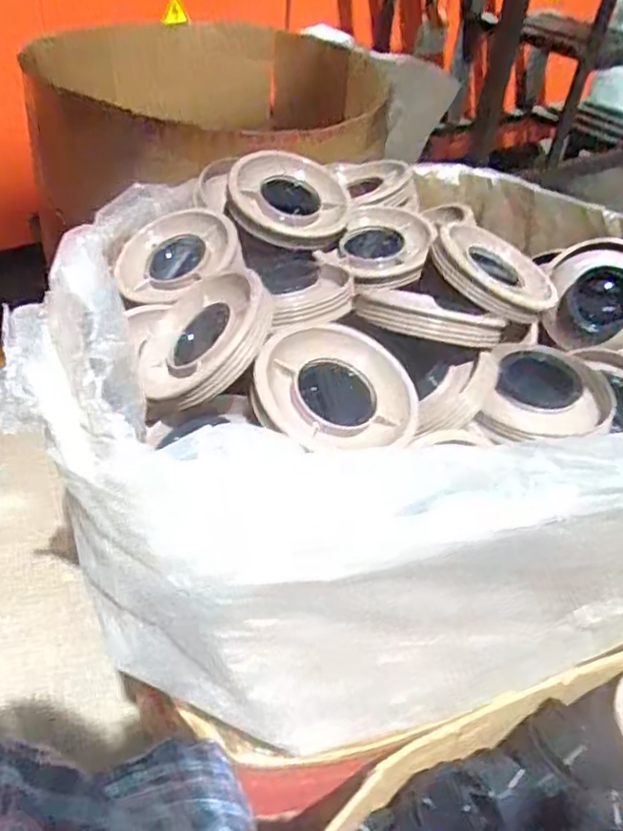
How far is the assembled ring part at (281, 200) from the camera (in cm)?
68.3
